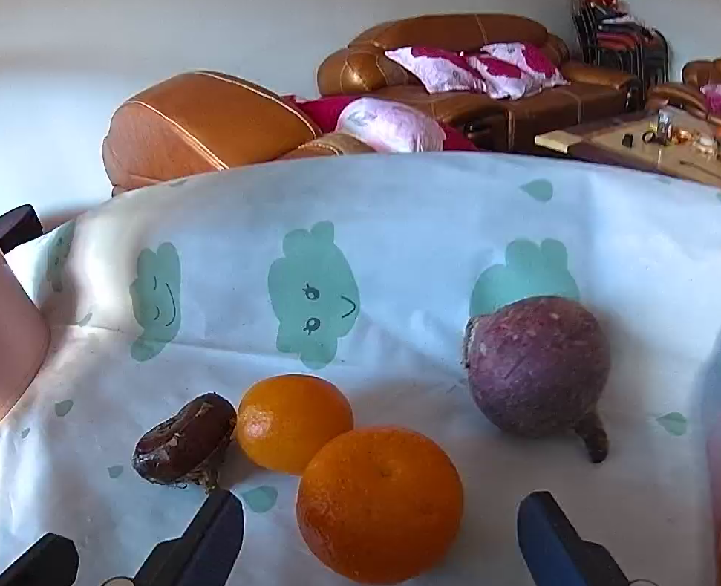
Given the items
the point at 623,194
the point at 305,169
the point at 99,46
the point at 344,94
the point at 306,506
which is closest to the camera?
the point at 306,506

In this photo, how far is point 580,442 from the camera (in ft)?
0.471

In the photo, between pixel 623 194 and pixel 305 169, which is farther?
pixel 305 169

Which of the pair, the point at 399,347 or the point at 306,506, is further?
the point at 399,347

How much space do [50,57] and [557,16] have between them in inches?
145.55

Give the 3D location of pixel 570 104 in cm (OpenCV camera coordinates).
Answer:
(114.2, -111.1, 222.2)

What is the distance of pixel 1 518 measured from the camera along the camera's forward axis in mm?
143

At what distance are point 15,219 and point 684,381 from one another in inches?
74.93

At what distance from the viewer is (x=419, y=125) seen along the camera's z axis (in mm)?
1201

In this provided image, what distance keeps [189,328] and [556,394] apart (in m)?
0.180

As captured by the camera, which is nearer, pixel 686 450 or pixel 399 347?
pixel 686 450

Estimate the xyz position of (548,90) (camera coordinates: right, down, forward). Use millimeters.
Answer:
(1064, -1237, 2337)

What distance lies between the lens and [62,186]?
1798 millimetres

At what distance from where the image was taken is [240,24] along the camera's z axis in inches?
78.96

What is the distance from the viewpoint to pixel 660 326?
0.149 m

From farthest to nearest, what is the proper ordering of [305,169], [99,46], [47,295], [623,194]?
[99,46], [47,295], [305,169], [623,194]

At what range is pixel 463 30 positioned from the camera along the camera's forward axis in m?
2.495

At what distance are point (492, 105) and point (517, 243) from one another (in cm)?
205.9

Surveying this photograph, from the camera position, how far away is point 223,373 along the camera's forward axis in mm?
202

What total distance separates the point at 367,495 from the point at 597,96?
301.0 centimetres

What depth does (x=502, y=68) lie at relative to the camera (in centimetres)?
226.3

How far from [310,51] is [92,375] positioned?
2.509m

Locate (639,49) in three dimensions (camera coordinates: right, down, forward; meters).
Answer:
(2.132, -2.069, 2.758)
